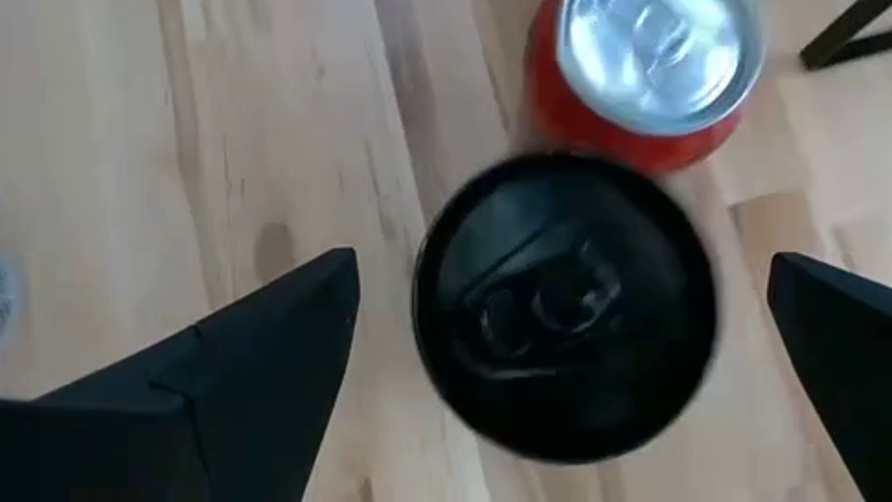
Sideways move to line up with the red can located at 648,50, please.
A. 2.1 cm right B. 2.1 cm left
A

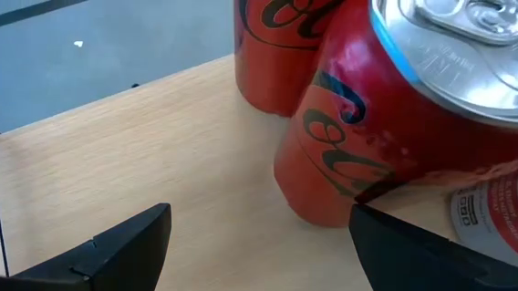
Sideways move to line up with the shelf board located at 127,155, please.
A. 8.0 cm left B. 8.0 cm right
A

